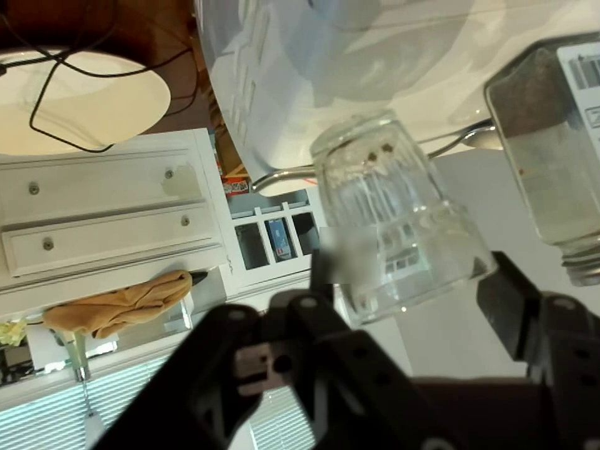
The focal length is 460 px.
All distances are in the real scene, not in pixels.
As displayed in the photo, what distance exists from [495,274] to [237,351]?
8.9cm

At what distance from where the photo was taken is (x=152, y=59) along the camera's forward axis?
48.4 centimetres

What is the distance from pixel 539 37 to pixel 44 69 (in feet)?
1.363

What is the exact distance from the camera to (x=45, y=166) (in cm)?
148.5

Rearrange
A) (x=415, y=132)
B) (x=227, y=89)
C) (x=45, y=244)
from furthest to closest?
(x=45, y=244)
(x=227, y=89)
(x=415, y=132)

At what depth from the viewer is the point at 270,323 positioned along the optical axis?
0.122 metres

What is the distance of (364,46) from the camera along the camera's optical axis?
0.156 meters

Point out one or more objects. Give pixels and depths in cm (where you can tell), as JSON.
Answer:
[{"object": "jar", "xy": [568, 137], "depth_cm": 18.5}, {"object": "glass", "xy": [405, 219]}]

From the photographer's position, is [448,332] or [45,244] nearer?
[45,244]

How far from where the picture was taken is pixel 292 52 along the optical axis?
171 millimetres

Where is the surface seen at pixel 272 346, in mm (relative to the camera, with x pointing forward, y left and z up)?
(115, 7, -30)

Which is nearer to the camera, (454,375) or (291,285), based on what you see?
(291,285)

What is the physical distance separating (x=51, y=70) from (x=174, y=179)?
131.0cm

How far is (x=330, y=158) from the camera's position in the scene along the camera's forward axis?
170 millimetres

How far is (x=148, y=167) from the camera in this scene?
1654mm

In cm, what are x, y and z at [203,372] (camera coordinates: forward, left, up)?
(9.6, 2.0, -3.1)

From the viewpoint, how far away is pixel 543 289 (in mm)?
1763
